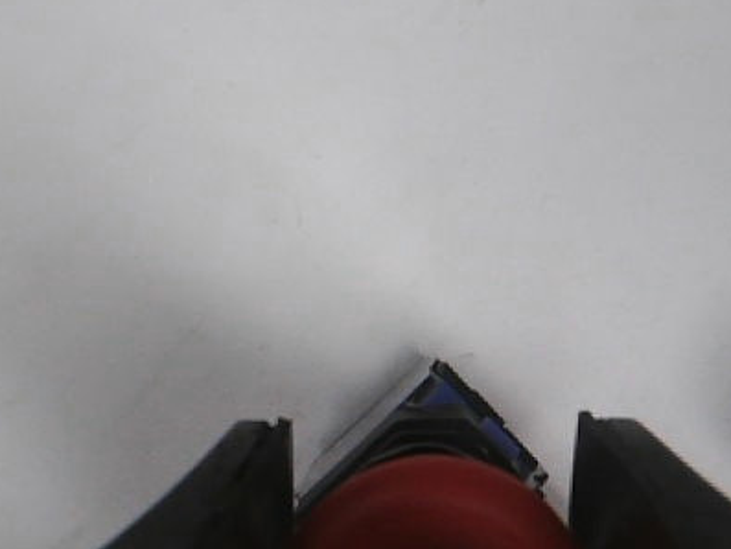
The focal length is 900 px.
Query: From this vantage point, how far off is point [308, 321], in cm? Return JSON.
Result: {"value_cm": 18.5}
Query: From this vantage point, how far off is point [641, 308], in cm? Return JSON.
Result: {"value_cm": 19.2}
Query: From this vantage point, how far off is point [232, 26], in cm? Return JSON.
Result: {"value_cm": 18.3}
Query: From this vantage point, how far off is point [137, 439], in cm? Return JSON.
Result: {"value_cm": 18.1}
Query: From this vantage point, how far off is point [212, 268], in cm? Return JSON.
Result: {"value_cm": 18.3}
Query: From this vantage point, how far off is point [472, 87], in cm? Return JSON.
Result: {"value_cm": 18.8}
